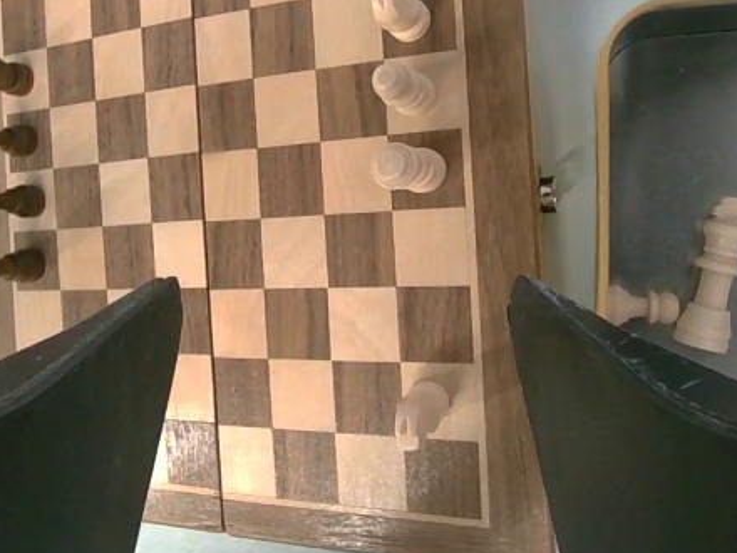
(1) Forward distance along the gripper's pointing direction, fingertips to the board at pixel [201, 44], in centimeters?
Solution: 16.2 cm
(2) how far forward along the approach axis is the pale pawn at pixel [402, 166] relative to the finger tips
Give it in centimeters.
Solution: 6.5 cm
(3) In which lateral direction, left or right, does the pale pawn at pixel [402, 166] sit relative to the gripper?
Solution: right
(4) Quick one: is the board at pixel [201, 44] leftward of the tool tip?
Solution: yep
